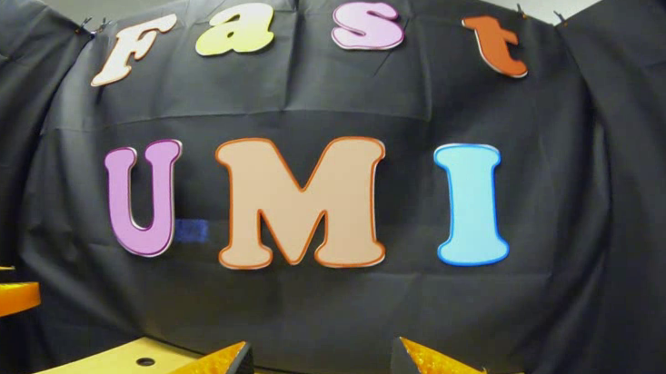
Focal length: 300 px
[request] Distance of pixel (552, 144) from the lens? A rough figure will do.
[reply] 542 mm or so.
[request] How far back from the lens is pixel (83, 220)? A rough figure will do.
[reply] I'd estimate 567 mm.
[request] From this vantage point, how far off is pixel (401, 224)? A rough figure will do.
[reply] 562 mm, roughly.
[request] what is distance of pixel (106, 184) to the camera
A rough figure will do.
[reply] The depth is 602 mm.
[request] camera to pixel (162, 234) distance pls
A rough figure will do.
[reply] It's roughly 589 mm from the lens.
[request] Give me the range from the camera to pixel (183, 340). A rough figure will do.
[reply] It's 565 mm away.
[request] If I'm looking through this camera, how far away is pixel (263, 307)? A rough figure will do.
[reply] That's 572 mm.
